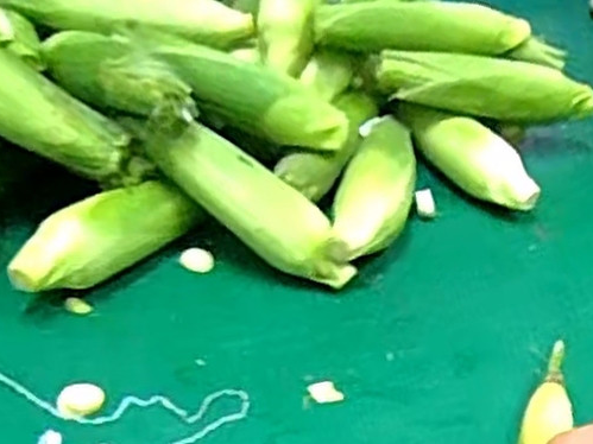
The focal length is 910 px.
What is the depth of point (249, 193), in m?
0.70
